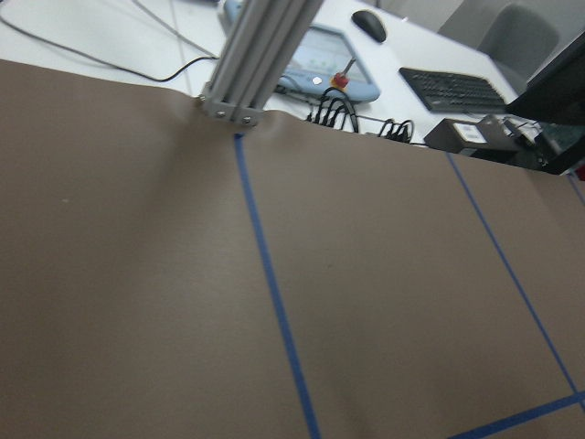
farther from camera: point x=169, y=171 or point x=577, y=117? point x=577, y=117
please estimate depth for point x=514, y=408 467 millimetres
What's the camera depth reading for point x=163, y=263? 356 millimetres
